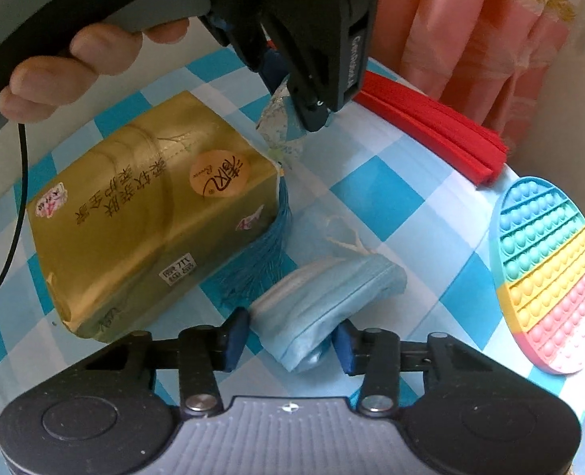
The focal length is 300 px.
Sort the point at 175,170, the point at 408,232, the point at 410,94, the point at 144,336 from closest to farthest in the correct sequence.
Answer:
the point at 144,336 → the point at 175,170 → the point at 408,232 → the point at 410,94

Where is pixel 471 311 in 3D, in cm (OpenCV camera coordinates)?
(12.9, 5.2, 18.3)

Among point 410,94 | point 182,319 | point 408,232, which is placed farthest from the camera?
point 410,94

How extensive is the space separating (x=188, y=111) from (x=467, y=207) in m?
0.223

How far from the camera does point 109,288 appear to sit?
11.4cm

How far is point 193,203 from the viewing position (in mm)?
133

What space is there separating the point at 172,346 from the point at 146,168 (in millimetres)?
93

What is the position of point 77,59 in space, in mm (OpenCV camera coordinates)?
(-68, -57, 63)

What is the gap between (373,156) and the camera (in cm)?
23.3

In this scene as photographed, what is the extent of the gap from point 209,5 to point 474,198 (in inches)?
9.55

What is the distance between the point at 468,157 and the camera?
0.735 feet

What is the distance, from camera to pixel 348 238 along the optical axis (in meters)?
0.199

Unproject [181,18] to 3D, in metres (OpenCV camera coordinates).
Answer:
(-0.040, -0.080, 0.081)

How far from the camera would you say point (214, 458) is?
0.129 ft

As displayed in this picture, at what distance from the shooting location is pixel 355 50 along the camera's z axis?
0.089m

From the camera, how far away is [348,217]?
0.207 metres

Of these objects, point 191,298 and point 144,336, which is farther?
point 191,298

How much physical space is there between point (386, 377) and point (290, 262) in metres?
0.127

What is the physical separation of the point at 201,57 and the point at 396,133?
0.747 ft

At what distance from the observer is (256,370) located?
0.522 feet

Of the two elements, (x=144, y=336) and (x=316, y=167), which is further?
(x=316, y=167)

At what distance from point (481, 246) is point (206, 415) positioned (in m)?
0.231

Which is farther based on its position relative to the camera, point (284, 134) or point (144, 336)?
point (284, 134)
